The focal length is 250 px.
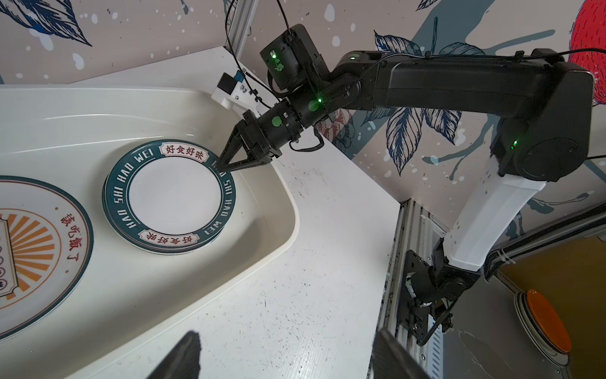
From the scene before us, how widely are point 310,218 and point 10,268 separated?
449 mm

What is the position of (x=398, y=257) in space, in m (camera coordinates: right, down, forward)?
(0.235, 0.157, 0.638)

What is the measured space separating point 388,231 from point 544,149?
0.400m

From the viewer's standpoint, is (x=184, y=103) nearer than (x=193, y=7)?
Yes

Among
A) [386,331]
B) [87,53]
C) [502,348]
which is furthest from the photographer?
[502,348]

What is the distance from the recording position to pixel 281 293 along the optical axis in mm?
418

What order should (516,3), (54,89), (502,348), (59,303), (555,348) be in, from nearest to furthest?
1. (59,303)
2. (54,89)
3. (516,3)
4. (502,348)
5. (555,348)

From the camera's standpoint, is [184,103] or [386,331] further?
[184,103]

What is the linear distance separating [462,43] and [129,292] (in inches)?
29.86

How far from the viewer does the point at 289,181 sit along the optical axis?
0.581 meters

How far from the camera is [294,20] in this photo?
2.285 ft

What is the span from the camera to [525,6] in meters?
0.517

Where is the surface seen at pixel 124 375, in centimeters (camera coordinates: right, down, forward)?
(-20.0, 19.4, 26.1)

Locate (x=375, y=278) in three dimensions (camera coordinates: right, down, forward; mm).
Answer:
(155, 181, 556)

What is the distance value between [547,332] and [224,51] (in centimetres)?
114.7

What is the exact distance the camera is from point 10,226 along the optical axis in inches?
10.41

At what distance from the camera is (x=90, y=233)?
293mm

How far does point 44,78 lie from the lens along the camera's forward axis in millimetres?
401

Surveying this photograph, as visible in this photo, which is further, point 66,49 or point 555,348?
point 555,348

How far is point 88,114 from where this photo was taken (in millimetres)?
355

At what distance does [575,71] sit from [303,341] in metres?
0.441

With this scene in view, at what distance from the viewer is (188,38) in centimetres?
63.3

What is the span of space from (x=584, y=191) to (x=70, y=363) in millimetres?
1007
